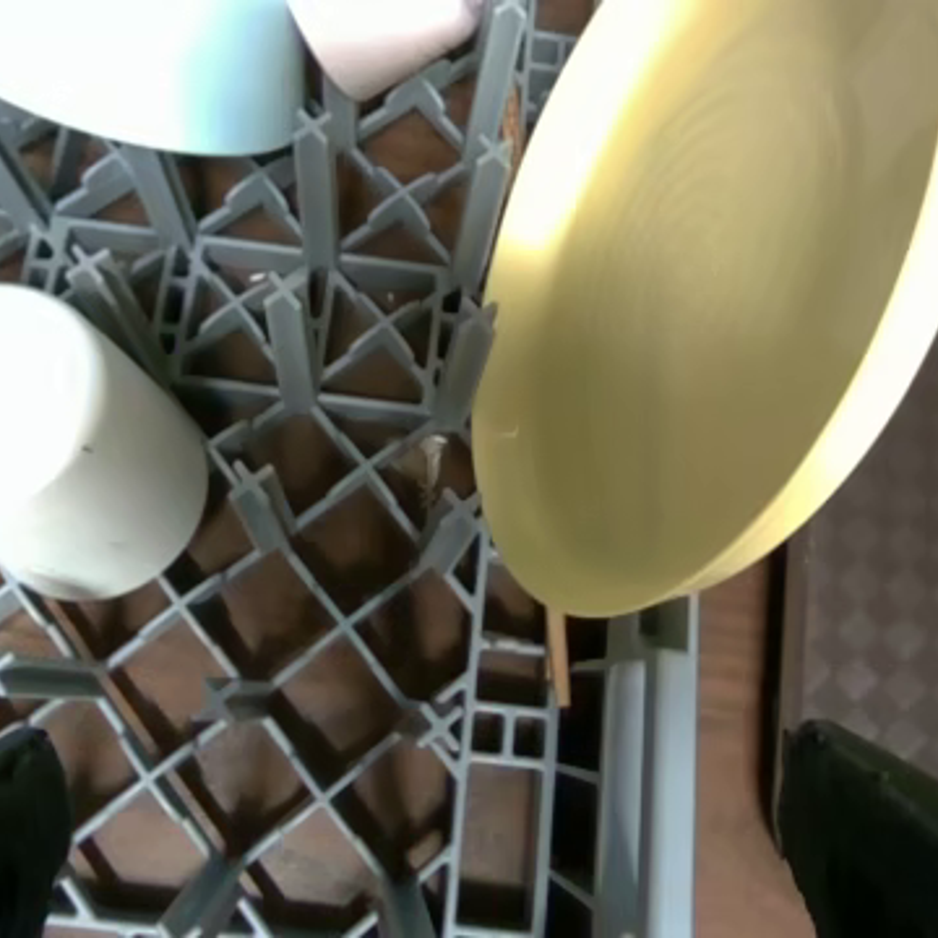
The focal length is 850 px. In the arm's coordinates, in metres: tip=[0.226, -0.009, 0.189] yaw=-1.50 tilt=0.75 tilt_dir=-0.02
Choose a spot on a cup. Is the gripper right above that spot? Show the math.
Cup: at (29, 433)
Going straight down, the gripper lands at: (357, 738)
Offset right in the image ≈ -0.081 m
Offset up in the image ≈ 0.069 m
Image right, in the arm's axes = (cos(yaw), sin(yaw)) = (cos(-1.50), sin(-1.50)) = (0.071, -0.997)
Image up, in the arm's axes = (-sin(yaw), cos(yaw)) = (0.997, 0.071)
Move = offset right × image right + offset up × image up = -0.081 × (0.071, -0.997) + 0.069 × (0.997, 0.071) = (0.063, 0.086) m
New position = tip + move = (0.226, -0.009) + (0.063, 0.086) = (0.289, 0.077) m
Length of the move = √(0.063² + 0.086²) = 0.107 m
Lined up (within 0.02 m)? 0.107 ≥ 0.02, so no
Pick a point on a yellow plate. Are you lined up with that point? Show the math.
Yellow plate: at (741, 220)
Going straight down, the gripper lands at: (357, 738)
Offset right in the image ≈ 0.087 m
Offset up in the image ≈ 0.125 m
Image right, in the arm's axes = (cos(yaw), sin(yaw)) = (cos(-1.50), sin(-1.50)) = (0.071, -0.997)
Image up, in the arm's axes = (-sin(yaw), cos(yaw)) = (0.997, 0.071)
Move = offset right × image right + offset up × image up = 0.087 × (0.071, -0.997) + 0.125 × (0.997, 0.071) = (0.131, -0.078) m
New position = tip + move = (0.226, -0.009) + (0.131, -0.078) = (0.357, -0.087) m
Length of the move = √(0.131² + (-0.078)²) = 0.152 m
Lined up (within 0.02 m)? 0.152 ≥ 0.02, so no
